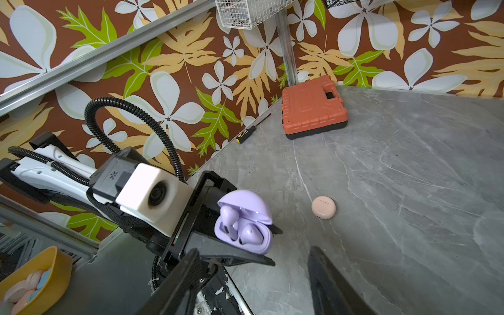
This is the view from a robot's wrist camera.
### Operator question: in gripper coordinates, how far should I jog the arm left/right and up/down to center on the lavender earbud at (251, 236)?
You'd move 0.1 cm to the left and 2.0 cm down.

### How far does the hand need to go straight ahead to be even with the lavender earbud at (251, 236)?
Close to 3.0 cm.

